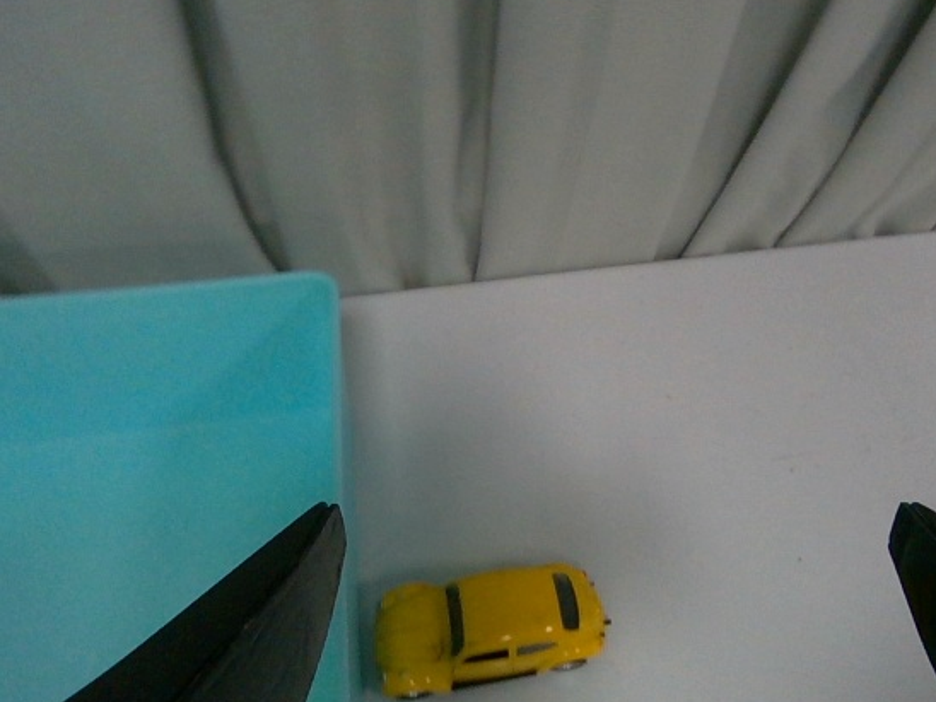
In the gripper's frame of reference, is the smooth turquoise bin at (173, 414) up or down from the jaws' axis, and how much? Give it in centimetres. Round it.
Down 13 cm.
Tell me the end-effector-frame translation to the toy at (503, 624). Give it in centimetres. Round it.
Left 3 cm, down 17 cm, forward 12 cm.
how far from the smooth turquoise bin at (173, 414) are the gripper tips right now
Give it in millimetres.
331 mm.
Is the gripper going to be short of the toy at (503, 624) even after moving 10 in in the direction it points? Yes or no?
No.
